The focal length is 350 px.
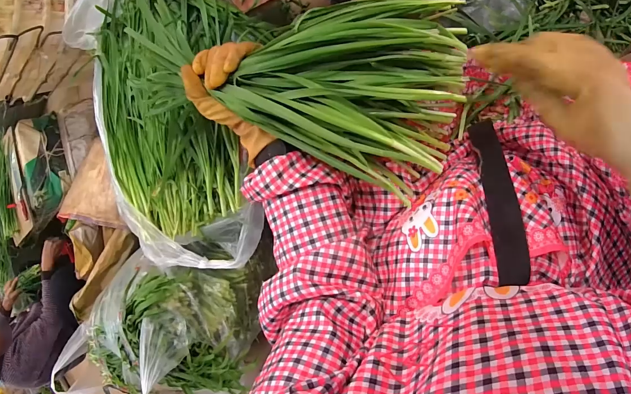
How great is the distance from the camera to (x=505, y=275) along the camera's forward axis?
0.266 metres

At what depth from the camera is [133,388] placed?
2.241ft

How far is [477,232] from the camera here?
0.260 m

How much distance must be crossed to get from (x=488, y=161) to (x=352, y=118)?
0.481ft

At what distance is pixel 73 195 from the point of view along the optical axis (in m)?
1.026

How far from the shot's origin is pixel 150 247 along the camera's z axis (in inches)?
22.64

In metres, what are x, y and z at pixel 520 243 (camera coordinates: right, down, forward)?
(0.180, 0.036, 0.267)

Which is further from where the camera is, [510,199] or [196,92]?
[196,92]

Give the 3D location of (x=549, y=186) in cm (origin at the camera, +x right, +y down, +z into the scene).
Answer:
(23.0, -1.9, 29.0)

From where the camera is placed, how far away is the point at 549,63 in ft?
0.564

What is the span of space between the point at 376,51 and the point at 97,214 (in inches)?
38.68

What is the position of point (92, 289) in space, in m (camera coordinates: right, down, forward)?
(-0.764, 0.273, 0.969)

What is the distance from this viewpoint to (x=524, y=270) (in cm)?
26.1

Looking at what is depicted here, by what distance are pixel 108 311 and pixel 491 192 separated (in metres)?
0.847

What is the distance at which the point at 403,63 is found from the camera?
297 millimetres

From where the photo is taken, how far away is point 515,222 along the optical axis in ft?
0.908

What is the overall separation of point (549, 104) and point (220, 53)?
30.7 cm

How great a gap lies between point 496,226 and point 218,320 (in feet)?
1.687

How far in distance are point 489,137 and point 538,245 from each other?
0.425 feet
